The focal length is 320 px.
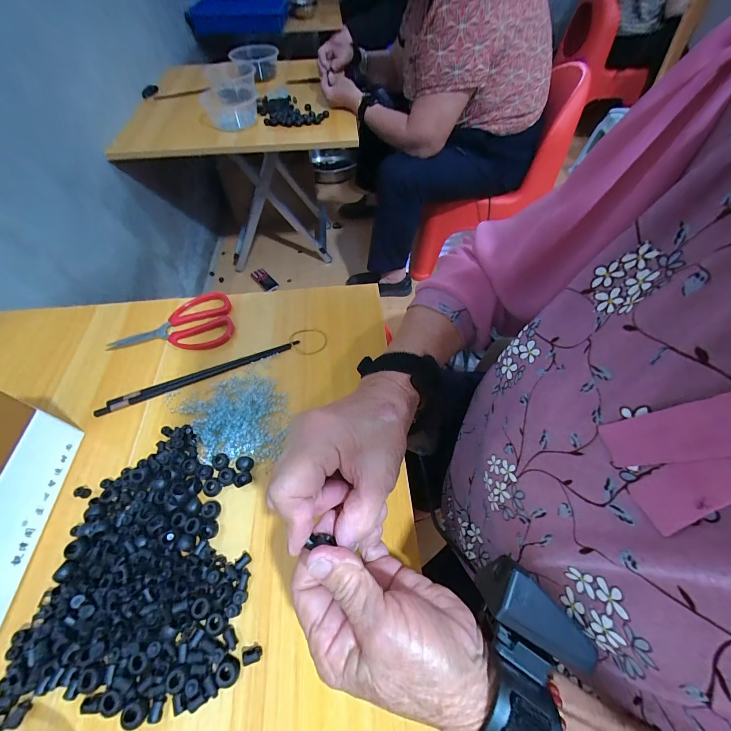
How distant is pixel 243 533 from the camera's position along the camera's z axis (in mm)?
315

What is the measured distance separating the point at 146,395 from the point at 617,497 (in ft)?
1.53

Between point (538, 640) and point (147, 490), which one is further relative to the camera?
point (147, 490)

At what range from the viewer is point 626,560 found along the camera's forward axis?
17.5cm

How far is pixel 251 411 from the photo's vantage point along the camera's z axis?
1.208ft

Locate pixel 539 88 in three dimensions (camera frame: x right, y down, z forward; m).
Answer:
(0.415, -0.659, 0.769)

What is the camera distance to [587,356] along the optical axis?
21.2cm

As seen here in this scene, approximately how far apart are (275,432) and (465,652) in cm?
25.7

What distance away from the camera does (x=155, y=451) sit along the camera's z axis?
35.9 cm

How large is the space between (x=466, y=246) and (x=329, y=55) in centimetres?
88.1

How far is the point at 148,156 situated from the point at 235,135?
215mm

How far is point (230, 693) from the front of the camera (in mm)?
251

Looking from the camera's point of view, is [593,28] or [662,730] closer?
[662,730]

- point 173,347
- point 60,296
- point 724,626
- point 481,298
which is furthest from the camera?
point 60,296

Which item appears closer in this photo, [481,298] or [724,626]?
[724,626]

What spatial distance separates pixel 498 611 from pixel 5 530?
41.4cm

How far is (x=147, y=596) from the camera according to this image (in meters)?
0.27

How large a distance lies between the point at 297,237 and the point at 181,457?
1.18 m

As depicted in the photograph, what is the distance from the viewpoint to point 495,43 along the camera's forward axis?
0.65m

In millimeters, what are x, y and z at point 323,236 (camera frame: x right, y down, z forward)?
(-181, -555, 1386)

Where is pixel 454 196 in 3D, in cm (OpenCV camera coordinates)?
(26.1, -49.4, 94.6)

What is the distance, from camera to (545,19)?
2.258ft

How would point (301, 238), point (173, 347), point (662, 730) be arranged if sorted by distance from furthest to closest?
1. point (301, 238)
2. point (173, 347)
3. point (662, 730)
